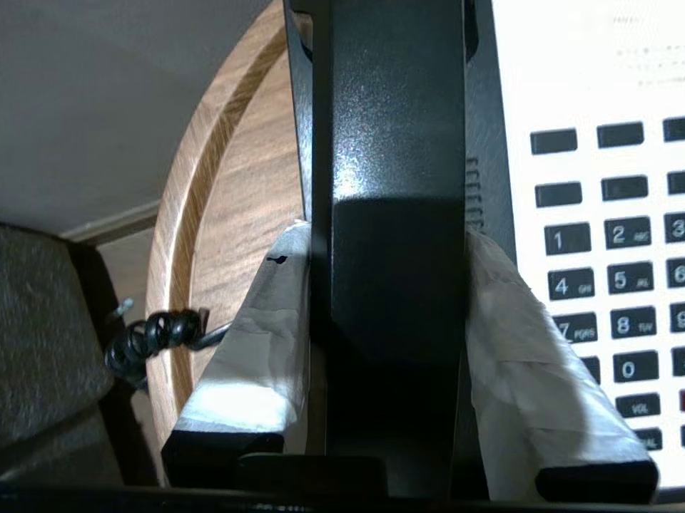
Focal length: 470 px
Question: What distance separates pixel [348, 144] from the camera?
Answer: From the lens, pixel [348, 144] is about 0.111 m away.

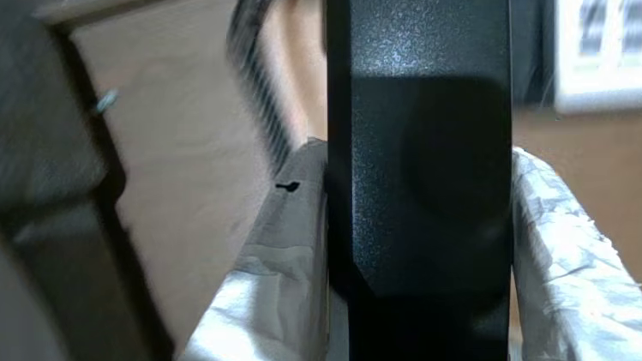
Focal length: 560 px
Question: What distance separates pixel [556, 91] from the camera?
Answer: From the lens, pixel [556, 91] is about 0.262 m away.

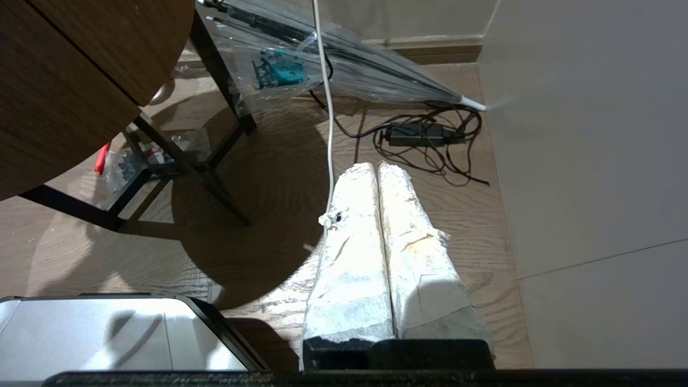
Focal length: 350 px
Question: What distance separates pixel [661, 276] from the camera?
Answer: From the lens, pixel [661, 276] is about 0.368 m away.

